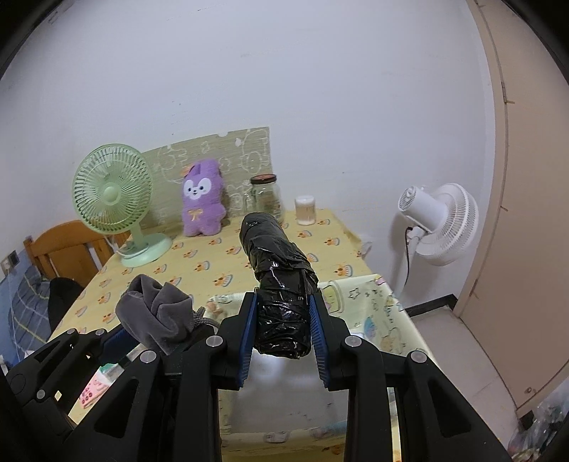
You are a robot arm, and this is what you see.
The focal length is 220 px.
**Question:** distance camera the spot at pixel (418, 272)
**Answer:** ~921 millimeters

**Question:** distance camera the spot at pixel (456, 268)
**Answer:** ~936 millimeters

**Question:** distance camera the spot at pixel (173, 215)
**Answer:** ~696 millimeters

